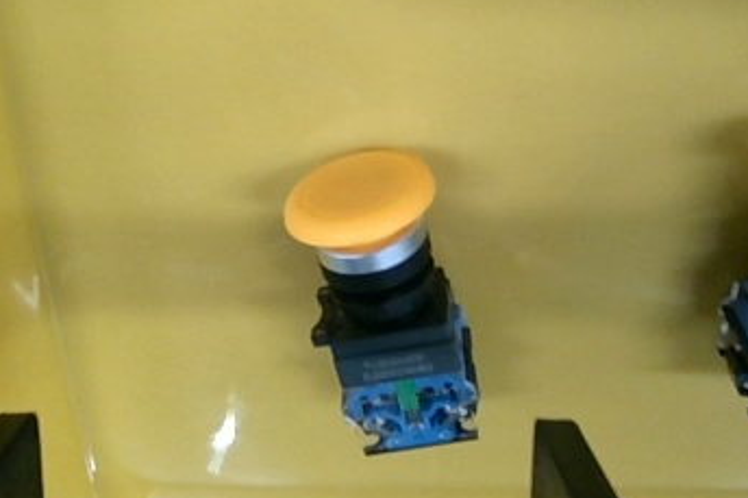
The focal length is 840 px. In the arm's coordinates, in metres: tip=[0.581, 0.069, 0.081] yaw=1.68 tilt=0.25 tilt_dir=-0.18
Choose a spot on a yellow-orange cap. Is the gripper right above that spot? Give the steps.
Yellow-orange cap: at (362, 201)
Where the gripper would land: (322, 291)
Error right in the image ≈ 0.011 m
Error up in the image ≈ 0.024 m
Image right, in the arm's axes = (cos(yaw), sin(yaw)) = (cos(1.68), sin(1.68)) = (-0.109, 0.994)
Image up, in the arm's axes = (-sin(yaw), cos(yaw)) = (-0.994, -0.109)
Move = error right * image right + error up * image up = 0.011 * (-0.109, 0.994) + 0.024 * (-0.994, -0.109) = (-0.025, 0.008) m
Target = tip + move = (0.581, 0.069) + (-0.025, 0.008) = (0.556, 0.077) m
Distance to move = sqrt((-0.025)^2 + 0.008^2) = 0.026 m
Lined up (within 0.02 m)? 0.026 >= 0.02, so no
